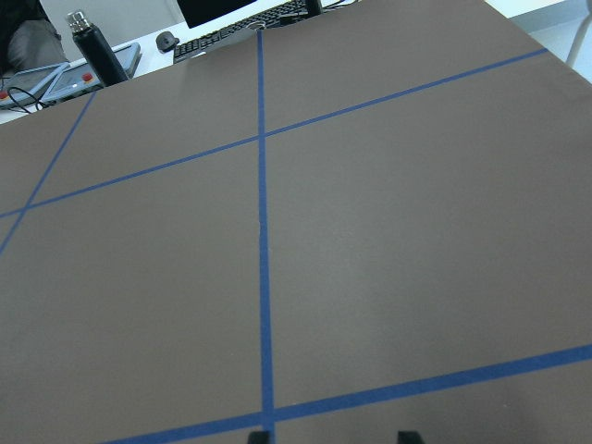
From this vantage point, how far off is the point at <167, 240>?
The depth is 52.0 centimeters.
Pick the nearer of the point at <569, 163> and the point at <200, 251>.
The point at <569, 163> is closer to the camera.
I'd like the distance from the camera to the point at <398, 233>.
Around 41.9 centimeters.
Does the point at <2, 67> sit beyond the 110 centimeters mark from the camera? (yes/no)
Yes.
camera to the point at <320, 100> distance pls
I'd say 64.3 centimeters.
